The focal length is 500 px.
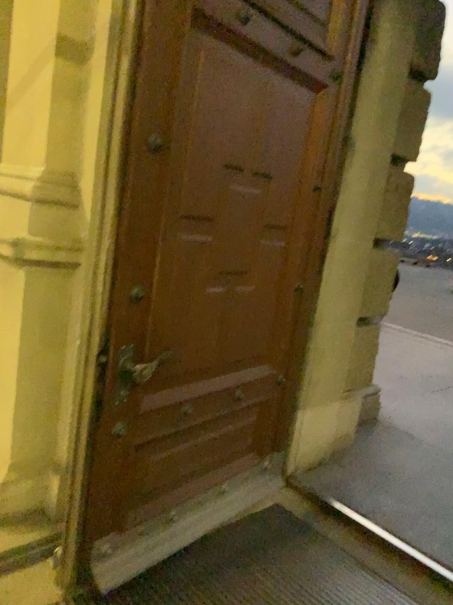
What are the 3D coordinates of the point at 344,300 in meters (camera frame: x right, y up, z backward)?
(0.71, -0.03, -2.98)

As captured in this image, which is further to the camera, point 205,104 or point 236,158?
point 236,158

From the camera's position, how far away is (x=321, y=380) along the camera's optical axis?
119 inches

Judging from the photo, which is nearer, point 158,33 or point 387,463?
point 158,33

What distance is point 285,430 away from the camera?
288 cm

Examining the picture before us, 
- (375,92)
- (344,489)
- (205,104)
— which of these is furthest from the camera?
(344,489)

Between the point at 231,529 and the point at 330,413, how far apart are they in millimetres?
1064

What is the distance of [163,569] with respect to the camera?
2.16 m

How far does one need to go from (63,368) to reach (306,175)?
1.51 meters

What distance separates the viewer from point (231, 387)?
2398 mm

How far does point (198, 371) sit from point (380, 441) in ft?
7.13

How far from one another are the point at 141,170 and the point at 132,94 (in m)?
0.24

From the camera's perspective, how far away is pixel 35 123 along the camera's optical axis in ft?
7.53

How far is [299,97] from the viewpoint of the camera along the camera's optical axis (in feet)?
7.43

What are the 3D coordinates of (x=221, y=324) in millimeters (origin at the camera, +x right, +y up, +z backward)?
(-17, -124, -2227)

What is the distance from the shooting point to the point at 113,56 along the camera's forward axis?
2.00m

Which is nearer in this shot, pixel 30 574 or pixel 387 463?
pixel 30 574

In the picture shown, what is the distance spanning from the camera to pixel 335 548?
247 centimetres

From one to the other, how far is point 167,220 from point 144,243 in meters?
0.13

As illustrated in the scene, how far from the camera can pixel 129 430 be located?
1.93m

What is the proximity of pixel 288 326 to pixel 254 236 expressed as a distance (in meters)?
0.62

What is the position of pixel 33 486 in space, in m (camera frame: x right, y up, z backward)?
(-0.93, -0.92, -2.41)

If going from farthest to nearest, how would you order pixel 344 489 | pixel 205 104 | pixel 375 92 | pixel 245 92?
pixel 344 489, pixel 375 92, pixel 245 92, pixel 205 104
